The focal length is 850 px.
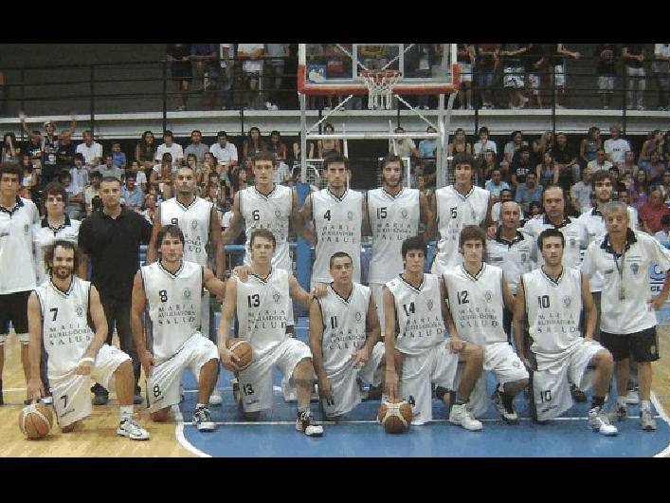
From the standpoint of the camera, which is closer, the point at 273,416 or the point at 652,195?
the point at 273,416

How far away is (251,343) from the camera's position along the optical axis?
6.93m

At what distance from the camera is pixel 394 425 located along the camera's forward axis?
6407 mm

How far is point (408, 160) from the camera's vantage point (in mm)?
12924

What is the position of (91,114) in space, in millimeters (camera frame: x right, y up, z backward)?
(-5091, 2862, -17741)

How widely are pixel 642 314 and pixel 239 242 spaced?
23.4 feet

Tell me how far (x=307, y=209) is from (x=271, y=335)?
4.60ft

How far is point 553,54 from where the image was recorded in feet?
59.6

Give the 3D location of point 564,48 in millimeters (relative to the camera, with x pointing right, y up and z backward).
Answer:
(5110, 4508, -18930)

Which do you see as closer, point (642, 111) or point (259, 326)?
point (259, 326)

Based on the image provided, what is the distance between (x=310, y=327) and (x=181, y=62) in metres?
12.7

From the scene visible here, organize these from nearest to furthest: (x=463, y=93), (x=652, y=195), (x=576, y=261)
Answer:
(x=576, y=261) < (x=652, y=195) < (x=463, y=93)

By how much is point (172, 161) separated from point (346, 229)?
8738 millimetres

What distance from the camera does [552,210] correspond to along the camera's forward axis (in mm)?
7445

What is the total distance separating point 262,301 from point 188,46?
43.3 ft

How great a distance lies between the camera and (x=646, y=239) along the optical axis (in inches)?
268

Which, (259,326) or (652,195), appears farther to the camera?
(652,195)

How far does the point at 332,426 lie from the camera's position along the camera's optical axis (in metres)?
6.68

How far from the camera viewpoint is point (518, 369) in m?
6.65

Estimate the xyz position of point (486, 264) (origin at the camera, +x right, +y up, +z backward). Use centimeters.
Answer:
(127, -11, -711)

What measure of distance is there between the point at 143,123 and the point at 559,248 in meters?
13.5

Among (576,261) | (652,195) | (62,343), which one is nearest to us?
(62,343)

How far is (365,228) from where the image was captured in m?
7.83
